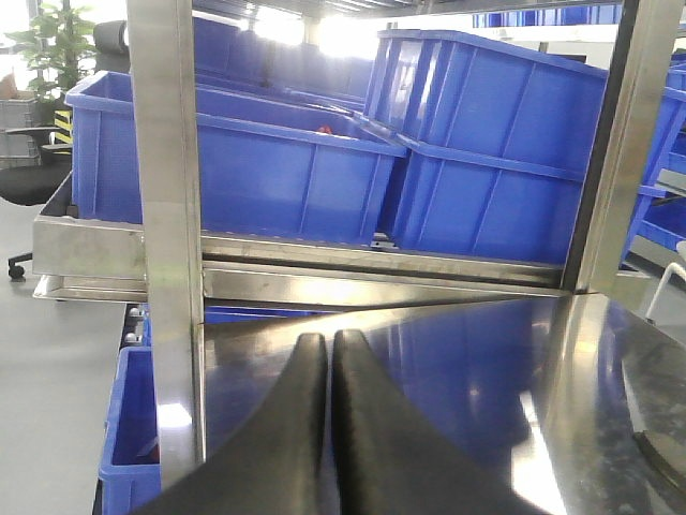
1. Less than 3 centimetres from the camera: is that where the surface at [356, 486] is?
No.
